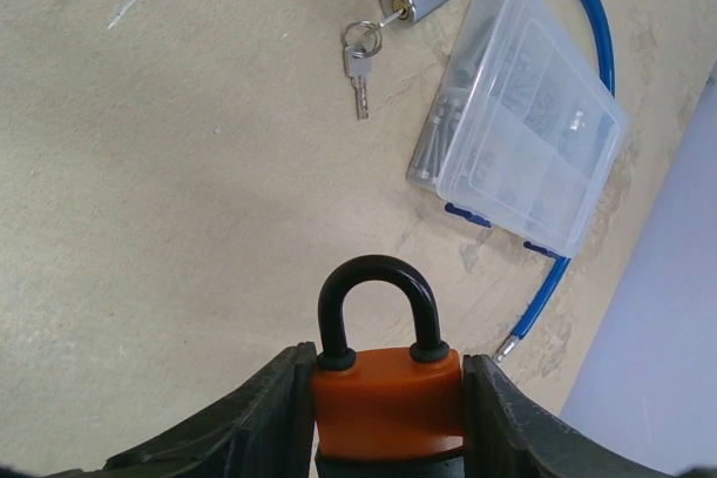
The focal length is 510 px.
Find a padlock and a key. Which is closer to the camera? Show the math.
Padlock: pixel (387, 391), depth ≈ 13.2 cm
Key: pixel (357, 64), depth ≈ 27.6 cm
Comparison: 13.2 < 27.6
Closer: padlock
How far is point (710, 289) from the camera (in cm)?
66.7
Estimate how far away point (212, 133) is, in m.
0.23
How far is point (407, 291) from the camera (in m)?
0.13
